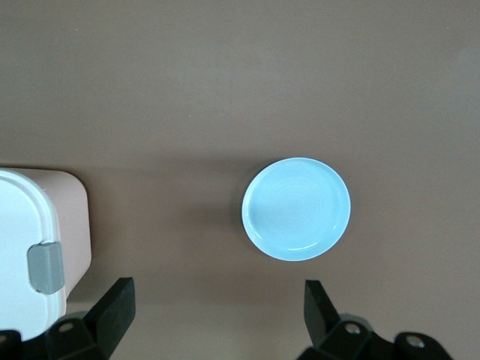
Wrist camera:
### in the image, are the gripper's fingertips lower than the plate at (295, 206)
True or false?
True

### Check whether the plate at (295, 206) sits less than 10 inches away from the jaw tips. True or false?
False

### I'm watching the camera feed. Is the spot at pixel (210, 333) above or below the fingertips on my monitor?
Below

